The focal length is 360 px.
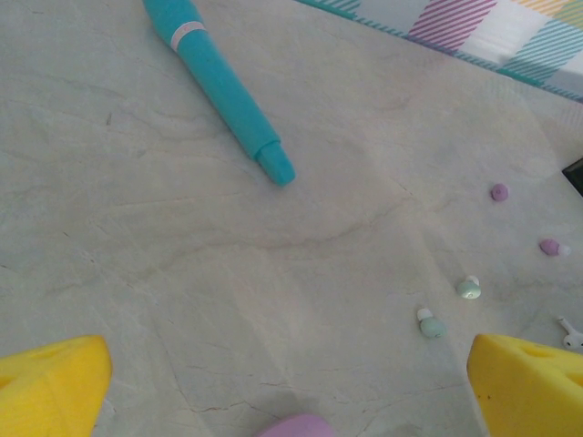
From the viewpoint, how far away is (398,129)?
41.7 centimetres

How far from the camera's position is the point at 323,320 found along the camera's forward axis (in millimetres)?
290

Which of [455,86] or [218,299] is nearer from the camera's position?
[218,299]

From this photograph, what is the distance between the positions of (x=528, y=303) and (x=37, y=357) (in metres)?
0.421

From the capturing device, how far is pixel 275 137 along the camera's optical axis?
0.317 metres

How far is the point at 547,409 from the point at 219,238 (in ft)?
0.809

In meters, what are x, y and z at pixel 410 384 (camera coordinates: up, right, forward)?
(-0.134, 0.101, 0.288)

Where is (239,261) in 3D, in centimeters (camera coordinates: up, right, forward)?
(-3.4, -3.8, 28.8)

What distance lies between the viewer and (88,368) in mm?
87

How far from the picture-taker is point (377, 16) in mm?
510

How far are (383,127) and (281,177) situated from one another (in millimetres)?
166

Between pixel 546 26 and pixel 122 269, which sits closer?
pixel 122 269

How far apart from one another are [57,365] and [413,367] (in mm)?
284

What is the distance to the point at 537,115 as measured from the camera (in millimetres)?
527

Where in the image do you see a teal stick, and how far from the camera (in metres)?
(219, 86), 0.324 metres

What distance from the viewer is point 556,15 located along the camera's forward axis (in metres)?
0.500

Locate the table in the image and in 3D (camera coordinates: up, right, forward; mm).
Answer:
(182, 273), at (-41, -79, 271)

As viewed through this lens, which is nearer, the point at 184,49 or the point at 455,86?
the point at 184,49

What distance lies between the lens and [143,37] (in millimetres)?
358
